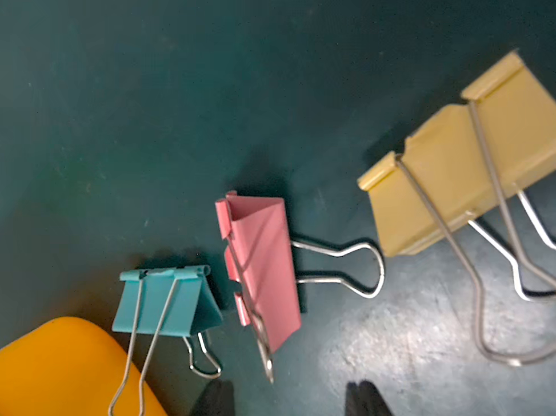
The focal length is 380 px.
Operator: Do you disagree or agree: the gripper isn't to the right of the teal clip located at <166, 299> in the wrist camera image.
Robot: disagree
Operator: If a tool sweeps the teal clip located at <166, 299> leftward in the camera image, does the teal clip located at <166, 299> get closer to the yellow clip located at <468, 154>?
Robot: no
Operator: Imagine wiping the image blank with a sideways stroke beginning at the right border. Does the yellow clip located at <468, 154> vanish ahead of the centre point?
Robot: yes
Operator: If a point cloud filter discards everything beyond a cutoff distance, which of the teal clip located at <166, 299> or the yellow clip located at <468, 154> could survive while the other is cut?
Robot: the yellow clip
Operator: If a second camera were placed far out along the first camera's view direction, facing back at it, which object would it see as closer, the yellow clip located at <468, 154> or the teal clip located at <166, 299>?
Robot: the teal clip
